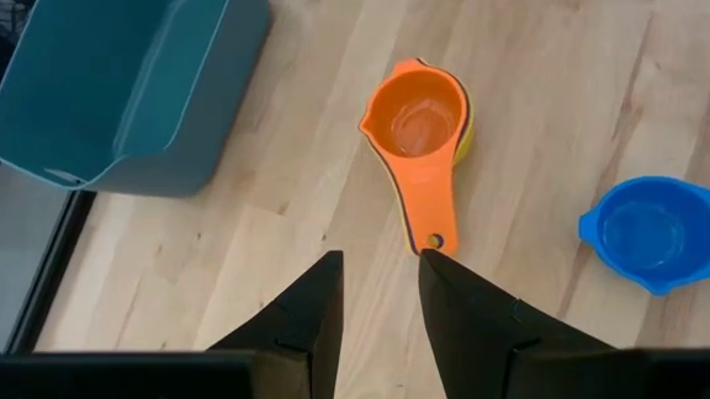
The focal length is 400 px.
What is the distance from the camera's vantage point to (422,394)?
293mm

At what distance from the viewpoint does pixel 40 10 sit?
0.369 metres

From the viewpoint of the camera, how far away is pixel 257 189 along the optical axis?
38.3 centimetres

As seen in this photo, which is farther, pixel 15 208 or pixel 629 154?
pixel 15 208

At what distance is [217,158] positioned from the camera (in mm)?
408

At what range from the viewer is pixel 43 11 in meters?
0.371

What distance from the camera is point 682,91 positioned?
276 mm

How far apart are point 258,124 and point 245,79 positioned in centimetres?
4.9

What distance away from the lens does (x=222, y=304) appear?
0.370 m

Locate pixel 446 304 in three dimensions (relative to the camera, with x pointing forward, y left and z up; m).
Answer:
(0.088, -0.020, -0.023)

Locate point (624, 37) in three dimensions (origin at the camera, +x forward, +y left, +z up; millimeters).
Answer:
(296, -199, 120)

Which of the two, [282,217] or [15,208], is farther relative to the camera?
[15,208]

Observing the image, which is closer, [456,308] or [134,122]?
[456,308]

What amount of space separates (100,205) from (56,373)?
499mm

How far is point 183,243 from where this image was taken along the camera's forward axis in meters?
0.401

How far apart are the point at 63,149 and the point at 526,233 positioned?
0.443 meters

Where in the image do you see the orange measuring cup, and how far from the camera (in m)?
(417, 132), 0.319 m
